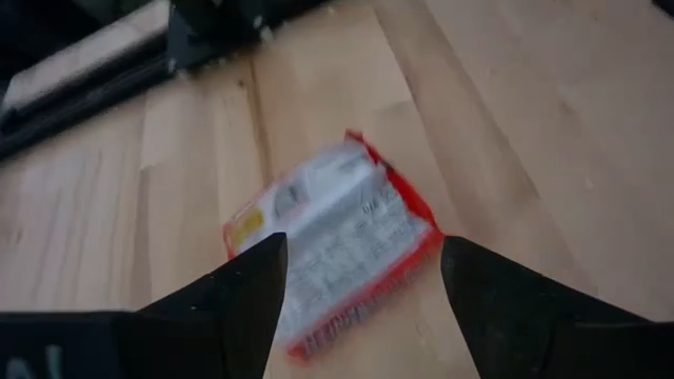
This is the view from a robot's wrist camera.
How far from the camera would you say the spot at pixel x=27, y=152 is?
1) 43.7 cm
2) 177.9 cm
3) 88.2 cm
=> 1)
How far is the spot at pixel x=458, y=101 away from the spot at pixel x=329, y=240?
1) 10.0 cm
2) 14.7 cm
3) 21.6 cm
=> 2)
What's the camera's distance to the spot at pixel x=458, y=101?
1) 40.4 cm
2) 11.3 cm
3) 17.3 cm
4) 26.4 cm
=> 4)
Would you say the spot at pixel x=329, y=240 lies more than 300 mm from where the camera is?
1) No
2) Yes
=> 1)
